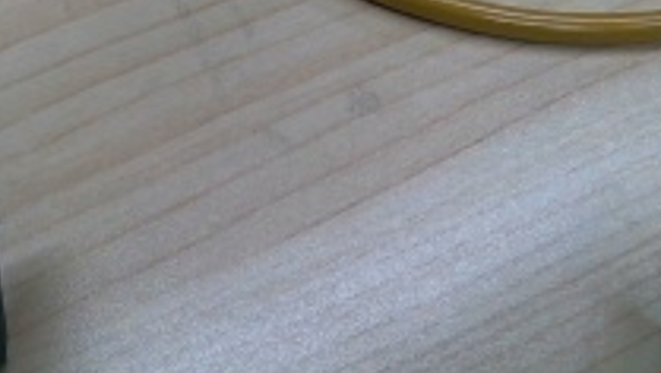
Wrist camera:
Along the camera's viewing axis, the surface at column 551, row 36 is 0.134 meters out.
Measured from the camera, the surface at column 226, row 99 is 0.127 meters away.
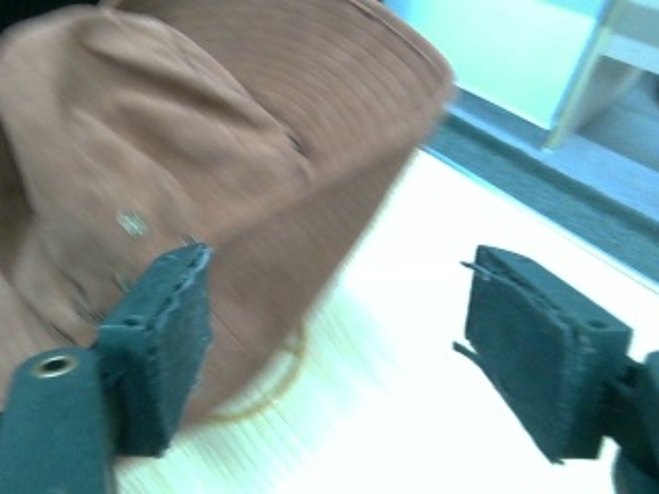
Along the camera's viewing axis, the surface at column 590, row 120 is 1.554 meters out.
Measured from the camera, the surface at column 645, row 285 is 0.454 meters away.
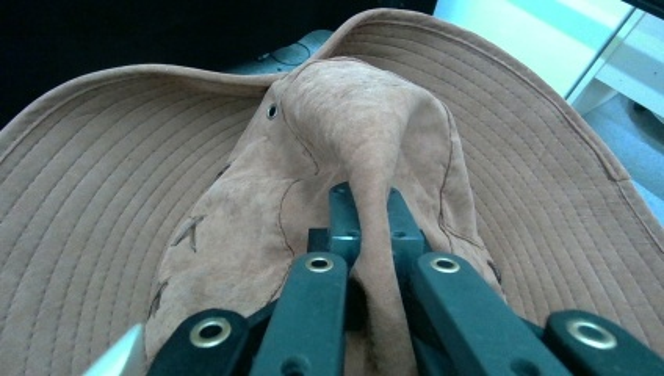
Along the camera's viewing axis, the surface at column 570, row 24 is 1.123 meters out.
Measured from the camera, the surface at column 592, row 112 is 1.527 meters away.
